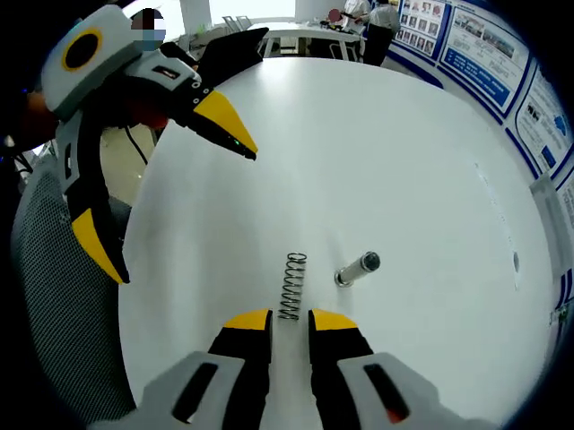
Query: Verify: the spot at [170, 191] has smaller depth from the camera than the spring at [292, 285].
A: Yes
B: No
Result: B
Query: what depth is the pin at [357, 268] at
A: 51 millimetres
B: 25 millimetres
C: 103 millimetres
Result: C
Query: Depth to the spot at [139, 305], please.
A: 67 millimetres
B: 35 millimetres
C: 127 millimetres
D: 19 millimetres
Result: C
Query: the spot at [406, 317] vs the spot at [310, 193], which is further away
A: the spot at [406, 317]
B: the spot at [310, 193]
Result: B
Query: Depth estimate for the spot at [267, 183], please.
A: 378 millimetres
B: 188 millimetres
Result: B
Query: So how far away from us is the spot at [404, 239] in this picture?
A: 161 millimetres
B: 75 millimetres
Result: A
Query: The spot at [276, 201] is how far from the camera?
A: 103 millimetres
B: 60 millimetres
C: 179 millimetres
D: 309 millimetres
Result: C
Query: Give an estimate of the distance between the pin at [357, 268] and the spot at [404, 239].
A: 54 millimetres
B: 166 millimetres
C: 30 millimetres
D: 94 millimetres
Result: D
